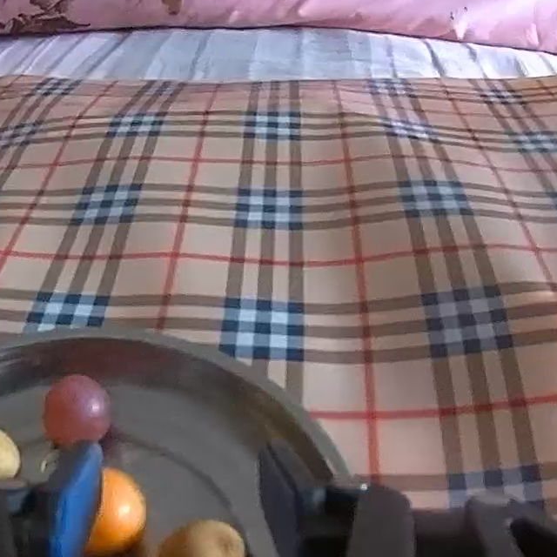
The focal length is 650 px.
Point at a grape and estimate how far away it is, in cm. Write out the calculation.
Pixel: (74, 406)
Edges: (43, 410), (110, 410)
Size in pixels = 110 - 43 = 67 px
Real size: about 2.7 cm
Depth = focal length * real size / size in pixels = 650 * 2.7 / 67 = 26.2 cm
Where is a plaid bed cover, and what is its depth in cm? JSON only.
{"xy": [514, 288], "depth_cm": 29.6}
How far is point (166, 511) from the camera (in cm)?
24.7
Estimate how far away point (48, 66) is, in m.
0.664
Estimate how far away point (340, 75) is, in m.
0.602
